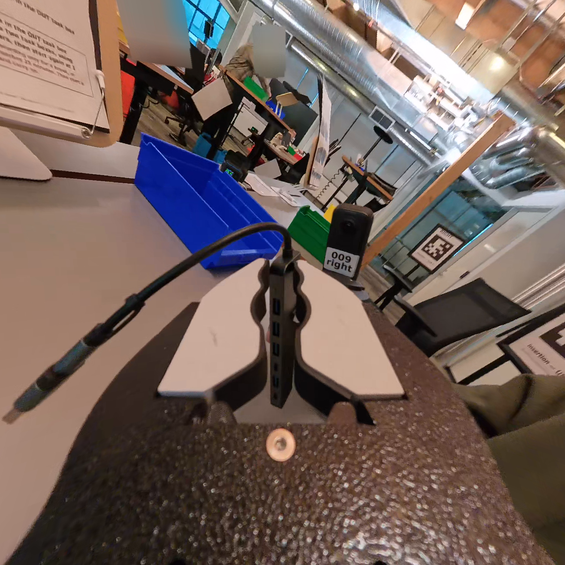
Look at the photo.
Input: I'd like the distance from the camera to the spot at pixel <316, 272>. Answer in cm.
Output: roughly 11cm
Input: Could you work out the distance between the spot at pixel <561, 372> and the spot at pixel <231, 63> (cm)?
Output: roughly 401cm
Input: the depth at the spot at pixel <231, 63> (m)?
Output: roughly 2.95m
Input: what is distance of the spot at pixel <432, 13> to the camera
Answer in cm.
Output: roughly 258cm
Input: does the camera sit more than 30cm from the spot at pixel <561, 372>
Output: yep
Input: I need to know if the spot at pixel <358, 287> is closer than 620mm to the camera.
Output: yep
